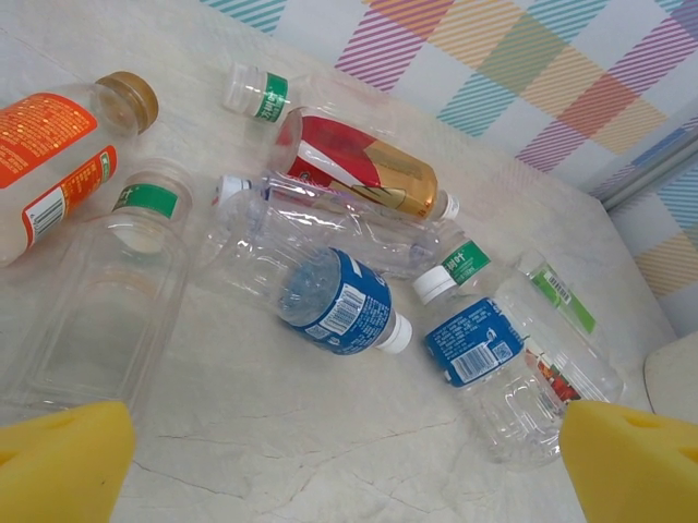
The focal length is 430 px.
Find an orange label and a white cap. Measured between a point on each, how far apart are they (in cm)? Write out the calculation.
Orange label: pixel (45, 213), depth ≈ 20.7 cm
White cap: pixel (434, 282), depth ≈ 34.1 cm
Offset across the image ≈ 22.2 cm
Depth offset = 34.1 - 20.7 = 13.4 cm
Straight-line distance = sqrt(offset across the image^2 + depth offset^2) = sqrt(22.2^2 + 13.4^2) = 25.9 cm
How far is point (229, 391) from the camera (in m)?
0.252
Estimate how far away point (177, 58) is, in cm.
39.3
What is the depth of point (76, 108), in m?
0.232
